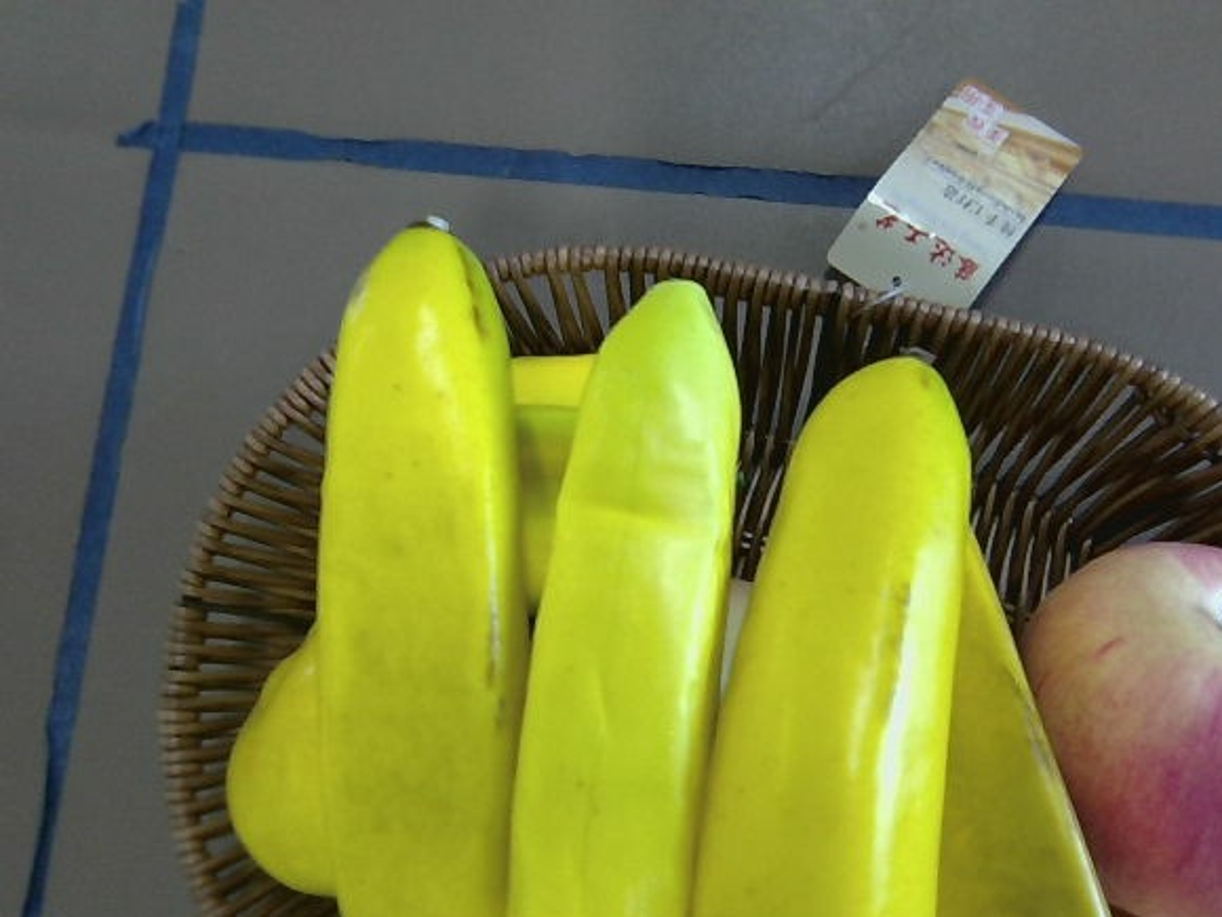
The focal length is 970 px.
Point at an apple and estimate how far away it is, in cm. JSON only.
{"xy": [1195, 722], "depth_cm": 18.7}
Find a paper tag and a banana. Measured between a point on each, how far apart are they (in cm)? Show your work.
Paper tag: at (949, 211), depth: about 28.0 cm
Banana: at (822, 627), depth: about 17.1 cm
Gap across the image: about 11.8 cm
Depth gap = 28.0 - 17.1 = 10.9 cm
Total distance = sqrt(gap across the image^2 + depth gap^2) = sqrt(11.8^2 + 10.9^2) = 16.1 cm
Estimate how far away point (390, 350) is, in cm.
18.9
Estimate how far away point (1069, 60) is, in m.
0.290
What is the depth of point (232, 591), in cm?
26.3
